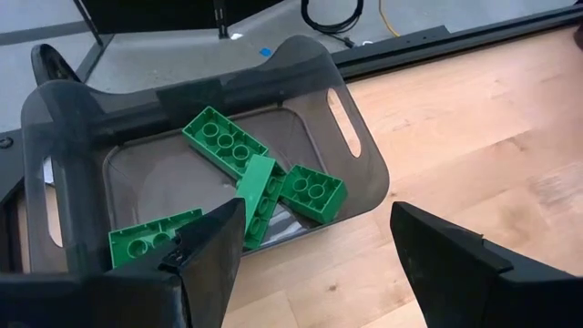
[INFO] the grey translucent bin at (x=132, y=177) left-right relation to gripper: left
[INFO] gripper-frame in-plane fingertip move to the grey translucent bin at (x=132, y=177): left 0.144 metres, then down 0.035 metres
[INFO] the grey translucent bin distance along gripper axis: 0.128 metres
